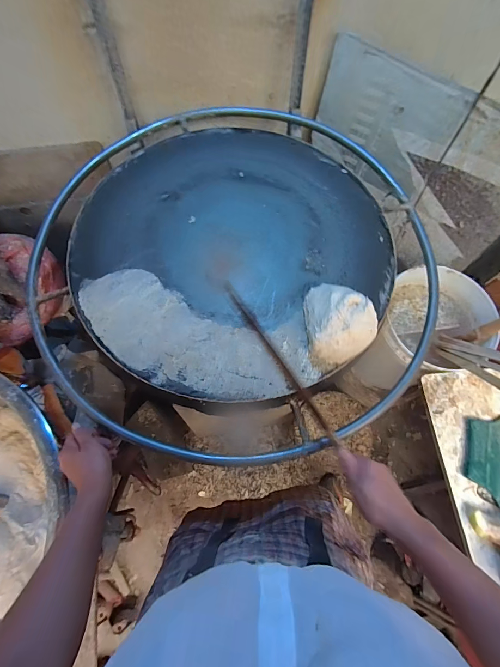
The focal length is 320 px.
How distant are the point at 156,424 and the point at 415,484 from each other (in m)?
1.044

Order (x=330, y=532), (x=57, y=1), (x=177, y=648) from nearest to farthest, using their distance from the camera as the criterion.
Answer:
(x=177, y=648) < (x=330, y=532) < (x=57, y=1)

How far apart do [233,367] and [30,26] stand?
2.905 ft

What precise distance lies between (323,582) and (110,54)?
1.004 meters

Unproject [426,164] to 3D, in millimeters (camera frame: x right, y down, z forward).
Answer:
(463, -443, 835)

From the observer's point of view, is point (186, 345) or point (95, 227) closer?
point (186, 345)

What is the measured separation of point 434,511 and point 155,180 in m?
1.454

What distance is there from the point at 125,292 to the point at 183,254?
0.438 feet

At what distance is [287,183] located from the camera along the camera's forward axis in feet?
2.308

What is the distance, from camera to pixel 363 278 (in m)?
0.617

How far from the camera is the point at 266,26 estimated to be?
2.535ft

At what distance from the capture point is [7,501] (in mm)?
590

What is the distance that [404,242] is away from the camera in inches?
39.88

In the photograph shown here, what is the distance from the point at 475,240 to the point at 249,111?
694mm

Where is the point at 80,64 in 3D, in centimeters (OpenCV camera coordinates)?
(-40.9, -65.0, 77.1)

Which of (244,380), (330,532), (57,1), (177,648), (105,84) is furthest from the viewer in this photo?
(105,84)

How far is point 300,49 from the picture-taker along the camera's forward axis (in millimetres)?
747

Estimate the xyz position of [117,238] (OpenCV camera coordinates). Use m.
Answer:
(-0.258, -0.184, 0.619)

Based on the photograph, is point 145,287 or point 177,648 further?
point 145,287

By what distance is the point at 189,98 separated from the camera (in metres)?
0.847

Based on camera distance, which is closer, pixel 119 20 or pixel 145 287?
pixel 145 287

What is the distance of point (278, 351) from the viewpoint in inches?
21.77

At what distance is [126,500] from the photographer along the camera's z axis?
48.45 inches
